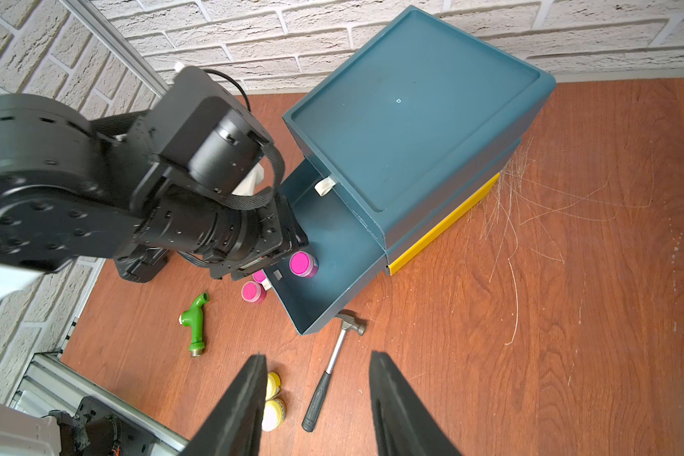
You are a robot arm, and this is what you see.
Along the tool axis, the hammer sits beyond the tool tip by 23.2 cm.
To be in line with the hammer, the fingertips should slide 4.7 cm right.
